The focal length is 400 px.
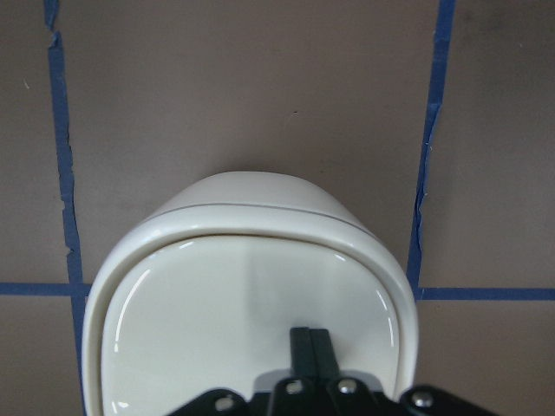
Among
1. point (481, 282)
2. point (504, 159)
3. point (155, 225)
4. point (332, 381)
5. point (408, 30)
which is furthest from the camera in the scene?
point (481, 282)

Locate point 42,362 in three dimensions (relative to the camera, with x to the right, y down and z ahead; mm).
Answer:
(-184, 121, 306)

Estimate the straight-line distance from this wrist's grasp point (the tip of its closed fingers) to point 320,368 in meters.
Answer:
0.035

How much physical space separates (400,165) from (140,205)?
0.181 meters

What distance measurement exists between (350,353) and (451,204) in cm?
16.6

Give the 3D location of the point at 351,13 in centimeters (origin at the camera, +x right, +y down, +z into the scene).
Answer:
(4.3, -12.0, 25.0)

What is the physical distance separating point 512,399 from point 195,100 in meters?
0.344

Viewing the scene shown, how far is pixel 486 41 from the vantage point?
0.257m

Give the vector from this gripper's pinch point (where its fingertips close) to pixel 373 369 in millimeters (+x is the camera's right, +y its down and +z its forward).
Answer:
(26, 6, 2)

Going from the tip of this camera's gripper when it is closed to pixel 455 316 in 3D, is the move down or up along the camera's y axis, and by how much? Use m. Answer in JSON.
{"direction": "down", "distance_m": 0.026}

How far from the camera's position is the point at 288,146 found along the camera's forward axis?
10.63 inches

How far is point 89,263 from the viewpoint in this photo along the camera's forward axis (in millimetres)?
287

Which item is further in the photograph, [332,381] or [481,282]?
[481,282]

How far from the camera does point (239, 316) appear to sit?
6.08 inches

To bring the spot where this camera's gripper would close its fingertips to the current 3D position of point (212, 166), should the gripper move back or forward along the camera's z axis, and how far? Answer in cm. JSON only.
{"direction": "forward", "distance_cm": 11.2}

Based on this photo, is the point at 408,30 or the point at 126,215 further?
the point at 126,215

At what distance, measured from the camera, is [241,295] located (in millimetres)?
152

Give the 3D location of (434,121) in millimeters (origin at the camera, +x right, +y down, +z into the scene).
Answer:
(102, -56, 269)

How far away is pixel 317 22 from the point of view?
25.1 centimetres

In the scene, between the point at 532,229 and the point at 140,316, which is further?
the point at 532,229

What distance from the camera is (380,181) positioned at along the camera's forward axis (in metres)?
0.278

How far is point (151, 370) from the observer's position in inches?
6.26

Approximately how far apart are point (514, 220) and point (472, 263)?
0.043m

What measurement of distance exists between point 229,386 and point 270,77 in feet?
0.602

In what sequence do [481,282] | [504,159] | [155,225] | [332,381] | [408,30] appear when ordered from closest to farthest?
[332,381], [155,225], [408,30], [504,159], [481,282]

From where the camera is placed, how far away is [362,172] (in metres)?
0.276

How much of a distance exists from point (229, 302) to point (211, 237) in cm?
2.6
